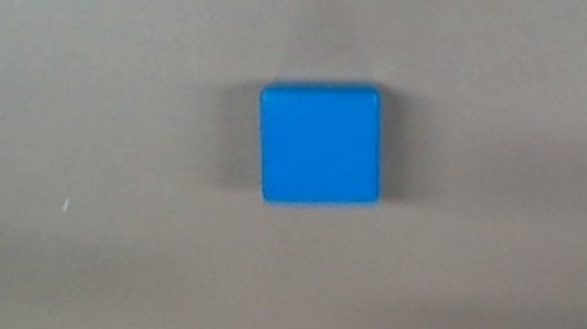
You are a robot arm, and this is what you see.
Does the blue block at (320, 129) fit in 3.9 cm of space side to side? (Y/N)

N

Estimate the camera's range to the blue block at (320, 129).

34 cm

